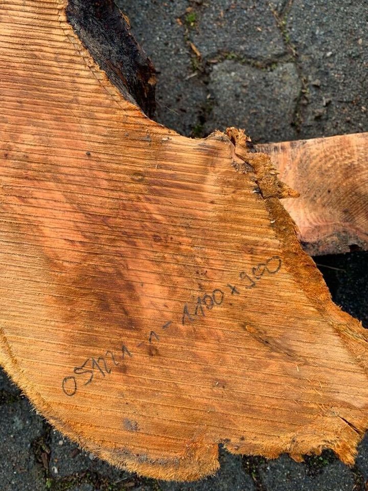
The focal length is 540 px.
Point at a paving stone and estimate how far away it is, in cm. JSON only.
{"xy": [254, 99], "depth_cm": 85.8}
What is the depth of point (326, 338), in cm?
58.4
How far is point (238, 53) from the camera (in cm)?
86.1
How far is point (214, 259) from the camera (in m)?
0.588
